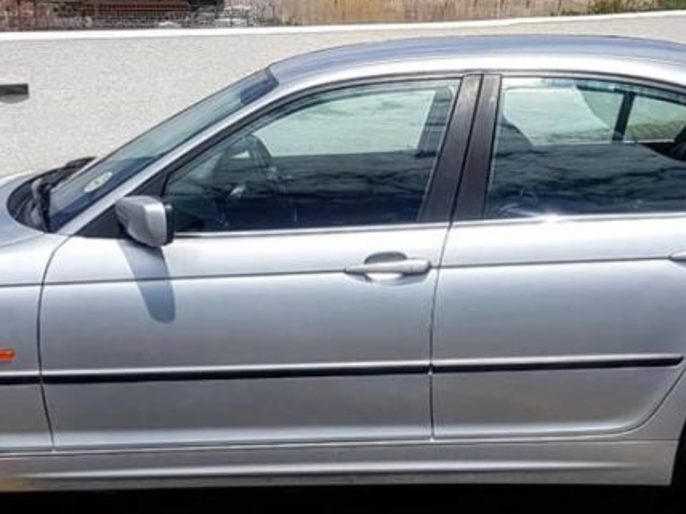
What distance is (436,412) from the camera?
12.8 feet

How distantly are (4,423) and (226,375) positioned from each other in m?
0.71

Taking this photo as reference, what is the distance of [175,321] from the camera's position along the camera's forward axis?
12.6ft

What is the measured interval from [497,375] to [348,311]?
0.49m

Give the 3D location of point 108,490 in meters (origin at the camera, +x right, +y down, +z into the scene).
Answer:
(-0.75, 0.75, 4.14)

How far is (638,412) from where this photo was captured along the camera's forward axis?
393 centimetres

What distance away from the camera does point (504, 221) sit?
12.9ft

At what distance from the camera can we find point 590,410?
12.9 ft

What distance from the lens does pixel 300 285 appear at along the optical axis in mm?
3841

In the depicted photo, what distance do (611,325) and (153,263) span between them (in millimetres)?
1390

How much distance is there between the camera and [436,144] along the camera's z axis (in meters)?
4.04

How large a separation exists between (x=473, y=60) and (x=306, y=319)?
40.0 inches

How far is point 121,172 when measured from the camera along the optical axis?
4.21 meters

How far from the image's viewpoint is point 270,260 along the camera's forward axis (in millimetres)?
3870

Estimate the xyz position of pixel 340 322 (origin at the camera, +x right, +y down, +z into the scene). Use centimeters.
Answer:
(-1, 20, 383)

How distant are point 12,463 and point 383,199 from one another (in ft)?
4.63

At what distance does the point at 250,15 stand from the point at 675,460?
17749mm

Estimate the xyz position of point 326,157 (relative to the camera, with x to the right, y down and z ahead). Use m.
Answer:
(-0.05, -0.32, 4.19)
